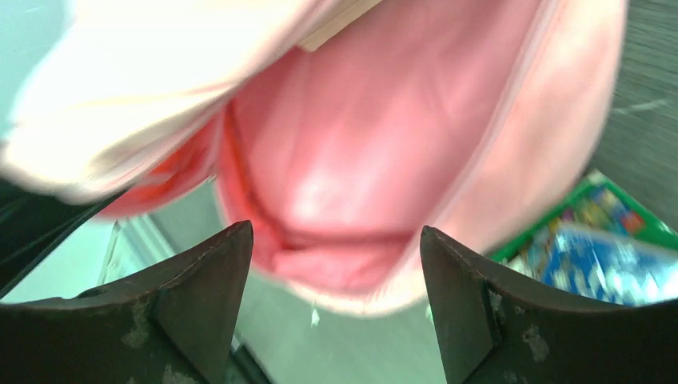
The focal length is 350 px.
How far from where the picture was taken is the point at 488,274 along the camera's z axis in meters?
0.09

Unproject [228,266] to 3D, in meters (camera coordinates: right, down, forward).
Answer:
(-0.039, 0.025, 0.118)

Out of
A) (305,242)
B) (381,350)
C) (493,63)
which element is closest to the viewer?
(493,63)

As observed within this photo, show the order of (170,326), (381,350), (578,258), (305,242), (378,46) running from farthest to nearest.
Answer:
(381,350) → (305,242) → (378,46) → (578,258) → (170,326)

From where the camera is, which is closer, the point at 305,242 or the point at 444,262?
the point at 444,262

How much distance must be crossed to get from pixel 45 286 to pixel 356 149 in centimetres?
61.4

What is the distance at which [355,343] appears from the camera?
30.8cm

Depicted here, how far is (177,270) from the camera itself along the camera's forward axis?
0.297 feet

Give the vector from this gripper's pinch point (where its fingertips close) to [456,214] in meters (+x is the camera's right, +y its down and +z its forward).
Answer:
(0.063, -0.006, 0.030)

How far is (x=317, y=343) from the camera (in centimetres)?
33.3

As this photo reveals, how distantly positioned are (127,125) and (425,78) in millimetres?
172

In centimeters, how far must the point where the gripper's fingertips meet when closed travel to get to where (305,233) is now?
11.7

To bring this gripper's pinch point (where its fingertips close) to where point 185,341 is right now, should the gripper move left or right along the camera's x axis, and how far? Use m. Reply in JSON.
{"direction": "left", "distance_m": 0.036}

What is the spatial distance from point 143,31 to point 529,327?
11.8 cm

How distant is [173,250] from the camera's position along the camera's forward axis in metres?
0.48

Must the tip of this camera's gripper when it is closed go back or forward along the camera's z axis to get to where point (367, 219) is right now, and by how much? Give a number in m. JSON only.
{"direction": "forward", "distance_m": 0.084}

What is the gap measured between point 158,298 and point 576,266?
16.5cm

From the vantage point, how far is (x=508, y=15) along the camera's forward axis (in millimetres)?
194

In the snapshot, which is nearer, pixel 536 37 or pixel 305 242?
pixel 536 37

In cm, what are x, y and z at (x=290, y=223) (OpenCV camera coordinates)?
(-4.0, 2.4, 27.3)

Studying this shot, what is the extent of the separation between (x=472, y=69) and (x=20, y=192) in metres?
0.22

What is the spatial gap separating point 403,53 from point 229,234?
0.557 ft

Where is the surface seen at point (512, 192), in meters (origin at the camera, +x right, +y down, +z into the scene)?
(0.087, 0.000, 0.174)

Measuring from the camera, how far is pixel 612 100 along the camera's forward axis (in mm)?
202

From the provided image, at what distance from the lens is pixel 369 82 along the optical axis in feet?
0.79

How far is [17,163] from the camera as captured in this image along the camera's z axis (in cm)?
12.0
